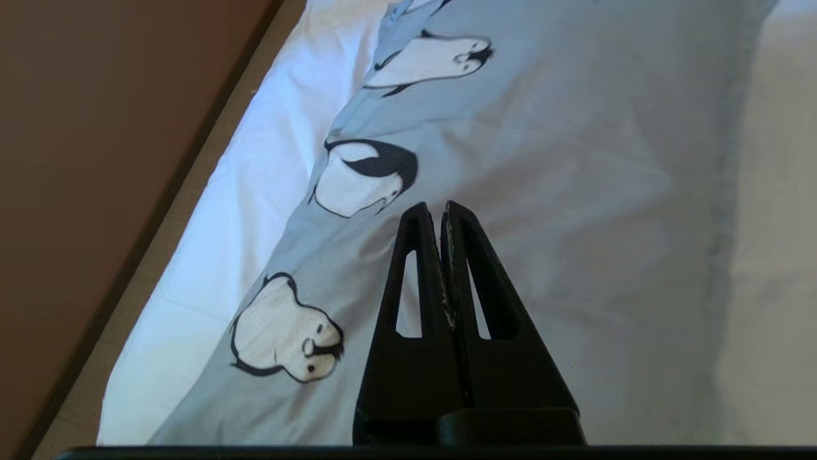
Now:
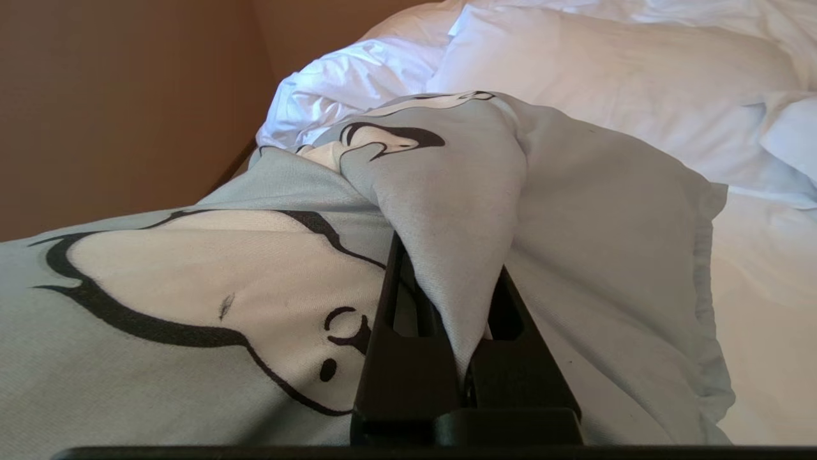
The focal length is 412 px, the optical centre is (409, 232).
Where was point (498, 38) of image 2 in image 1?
out of view
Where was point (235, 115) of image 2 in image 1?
out of view
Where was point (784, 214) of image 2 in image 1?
out of view
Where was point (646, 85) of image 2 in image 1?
out of view
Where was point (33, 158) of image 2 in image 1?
out of view
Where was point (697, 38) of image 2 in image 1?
out of view
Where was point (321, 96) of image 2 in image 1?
out of view
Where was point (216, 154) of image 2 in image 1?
out of view
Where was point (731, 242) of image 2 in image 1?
out of view
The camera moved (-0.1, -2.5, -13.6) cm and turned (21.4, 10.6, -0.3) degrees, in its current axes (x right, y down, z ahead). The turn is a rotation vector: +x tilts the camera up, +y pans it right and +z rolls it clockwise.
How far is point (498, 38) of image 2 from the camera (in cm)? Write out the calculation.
Same point in image 1: out of view, so can't triangulate
Estimated depth ≈ 85.0 cm
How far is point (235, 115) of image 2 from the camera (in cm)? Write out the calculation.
Same point in image 1: out of view, so can't triangulate
Estimated depth ≈ 200.4 cm
